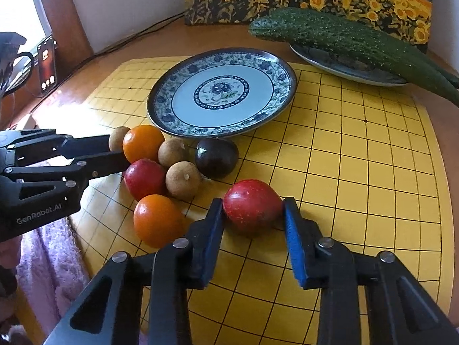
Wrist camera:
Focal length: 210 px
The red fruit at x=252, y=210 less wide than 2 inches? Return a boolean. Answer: true
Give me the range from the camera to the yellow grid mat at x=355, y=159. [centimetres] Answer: 14.9 centimetres
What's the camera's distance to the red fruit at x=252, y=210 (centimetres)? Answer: 10.0 centimetres
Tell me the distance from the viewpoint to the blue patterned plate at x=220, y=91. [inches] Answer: 8.0 inches
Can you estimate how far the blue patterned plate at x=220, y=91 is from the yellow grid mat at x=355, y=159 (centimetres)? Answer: 14.2 centimetres
